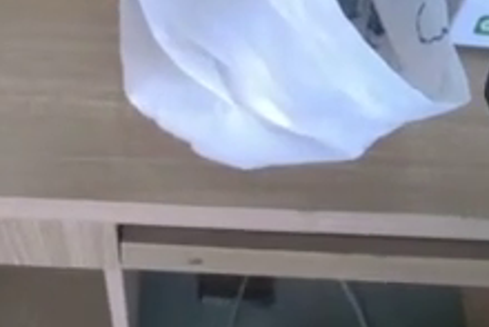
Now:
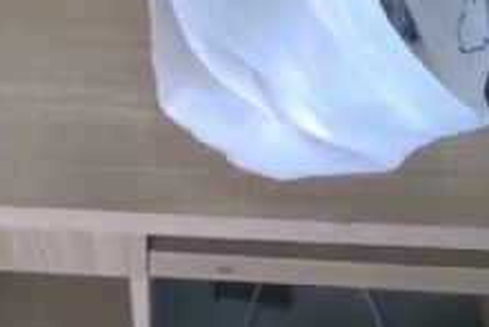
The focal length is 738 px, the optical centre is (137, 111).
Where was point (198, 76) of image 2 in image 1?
[164, 67]
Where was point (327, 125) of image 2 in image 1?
[288, 114]
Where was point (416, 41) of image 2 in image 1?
[381, 33]
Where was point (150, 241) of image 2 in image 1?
[120, 231]
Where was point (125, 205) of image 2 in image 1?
[95, 195]
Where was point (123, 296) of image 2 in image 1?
[100, 290]
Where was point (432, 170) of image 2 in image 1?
[395, 159]
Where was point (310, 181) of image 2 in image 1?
[274, 170]
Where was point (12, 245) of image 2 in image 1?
out of view
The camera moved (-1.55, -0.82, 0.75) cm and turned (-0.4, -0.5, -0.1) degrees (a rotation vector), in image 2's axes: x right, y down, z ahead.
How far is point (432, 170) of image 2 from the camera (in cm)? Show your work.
Match in image 1: (395, 159)
Lens distortion: small
Without the rotation = (395, 159) rotated by (0.4, 0.5, 0.1) degrees = (402, 154)
Shift in x = 402 - 432 = -30 px
Pixels from centre = 402 - 137 = 265 px
Depth = (focal length * move right - pixels from centre * move ahead) / shift = (738 * (-1.55) - 265 * 0.75) / (-30) = (-1143.9 - 198.75) / (-30) = -1342.65 / (-30) = 44.8 cm
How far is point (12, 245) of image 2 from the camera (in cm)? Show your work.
Match in image 1: out of view, so can't triangulate
Depth by eye: about 51.3 cm
